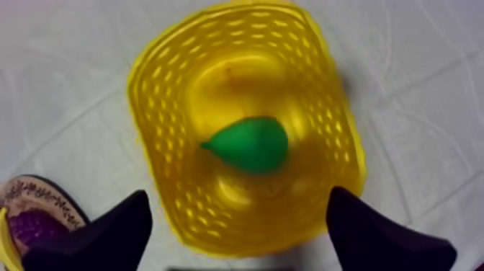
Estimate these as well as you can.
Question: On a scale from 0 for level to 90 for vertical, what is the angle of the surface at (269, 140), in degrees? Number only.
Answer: 41

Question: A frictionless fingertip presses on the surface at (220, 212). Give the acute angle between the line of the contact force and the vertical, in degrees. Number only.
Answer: 82

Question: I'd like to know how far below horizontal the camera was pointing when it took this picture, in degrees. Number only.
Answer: 84

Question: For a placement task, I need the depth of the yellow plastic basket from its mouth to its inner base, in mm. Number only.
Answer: 103

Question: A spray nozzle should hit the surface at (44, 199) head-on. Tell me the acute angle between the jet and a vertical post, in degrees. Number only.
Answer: 7

